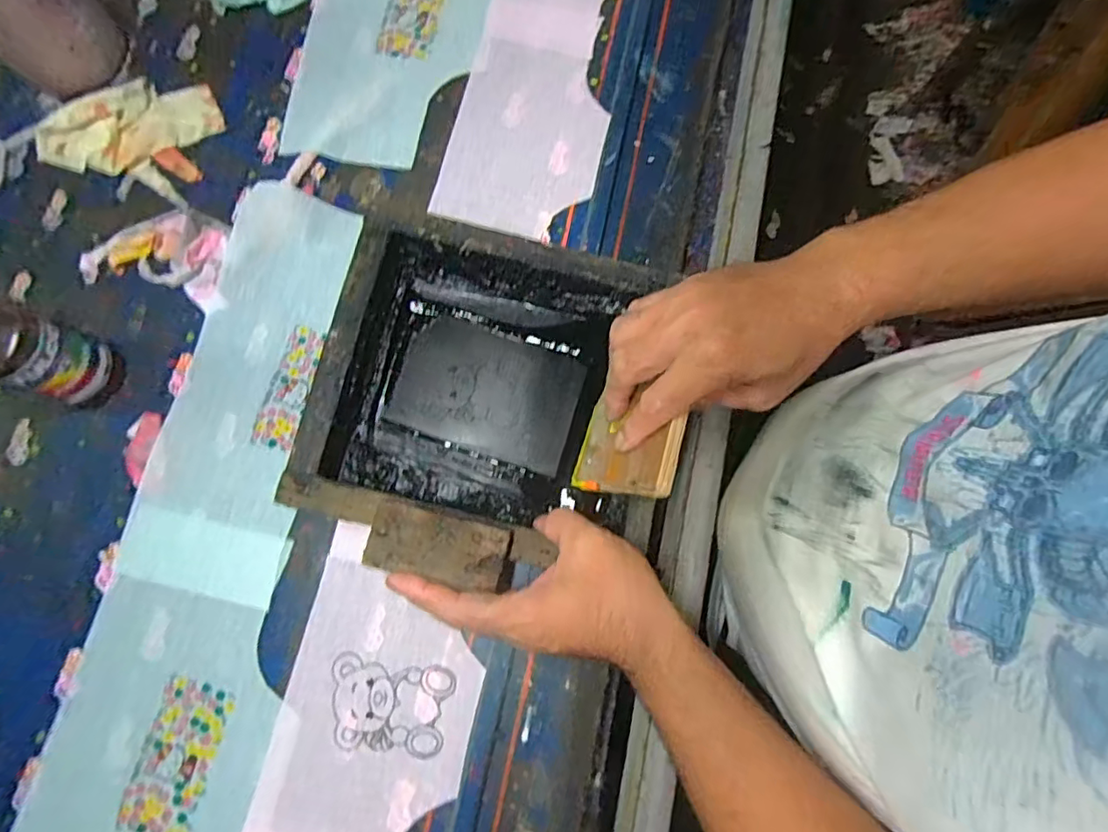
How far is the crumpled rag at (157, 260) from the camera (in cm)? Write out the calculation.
Opposite edges: (82, 253), (217, 287)
True span ≈ 11.5 cm
Apparent span = √((217 − 82)² + (287 − 253)²) = 139 px
Focal length ≈ 570 px
Distance = focal length × true span / apparent span = 570 × 11.5 / 139 = 47.2 cm
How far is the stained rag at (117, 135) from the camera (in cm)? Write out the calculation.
Opposite edges: (33, 131), (224, 131)
True span ≈ 16.4 cm
Apparent span = 224 − 33 = 191 px
Distance = focal length × true span / apparent span = 570 × 16.4 / 191 = 48.9 cm
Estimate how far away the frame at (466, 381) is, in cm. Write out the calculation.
Opposite edges: (514, 237), (430, 579)
True span ≈ 26.5 cm
Apparent span = √((514 − 430)² + (579 − 237)²) = 352 px
Distance = focal length × true span / apparent span = 570 × 26.5 / 352 = 42.9 cm
